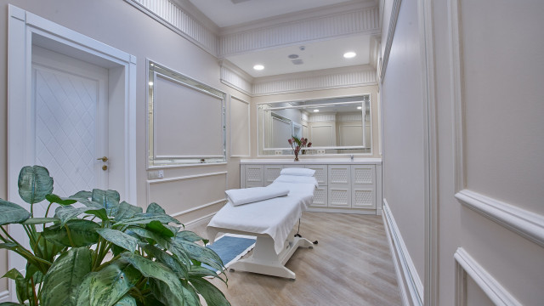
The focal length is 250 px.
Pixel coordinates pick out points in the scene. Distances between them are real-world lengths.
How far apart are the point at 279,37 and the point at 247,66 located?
999 mm

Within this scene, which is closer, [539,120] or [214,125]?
[539,120]

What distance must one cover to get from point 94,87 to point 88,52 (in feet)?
1.31

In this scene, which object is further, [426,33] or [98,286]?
[426,33]

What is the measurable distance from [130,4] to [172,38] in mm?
598

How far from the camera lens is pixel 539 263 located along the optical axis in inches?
14.5

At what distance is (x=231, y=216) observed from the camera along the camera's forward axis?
6.42 feet

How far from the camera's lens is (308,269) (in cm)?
217

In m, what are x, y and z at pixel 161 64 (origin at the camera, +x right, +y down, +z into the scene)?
(-1.32, -1.06, 2.94)

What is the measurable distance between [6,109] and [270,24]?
314 centimetres

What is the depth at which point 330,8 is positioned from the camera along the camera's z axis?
337 cm

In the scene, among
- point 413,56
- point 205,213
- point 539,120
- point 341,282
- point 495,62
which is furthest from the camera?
point 205,213

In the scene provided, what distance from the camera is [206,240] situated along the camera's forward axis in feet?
2.61

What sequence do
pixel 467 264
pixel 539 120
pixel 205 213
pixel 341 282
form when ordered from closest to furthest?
pixel 539 120
pixel 467 264
pixel 341 282
pixel 205 213

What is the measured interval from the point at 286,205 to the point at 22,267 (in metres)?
1.96

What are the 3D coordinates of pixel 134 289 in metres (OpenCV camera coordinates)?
(-0.30, 0.30, 0.54)

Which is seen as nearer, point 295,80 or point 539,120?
point 539,120

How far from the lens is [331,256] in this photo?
2.44 meters

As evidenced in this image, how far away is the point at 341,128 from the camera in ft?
15.4

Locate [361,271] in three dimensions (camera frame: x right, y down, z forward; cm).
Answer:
(77, 102, 211)

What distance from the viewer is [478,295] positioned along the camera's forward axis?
56cm

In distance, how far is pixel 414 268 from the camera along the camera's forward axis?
4.32 feet

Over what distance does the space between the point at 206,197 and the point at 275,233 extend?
217 cm
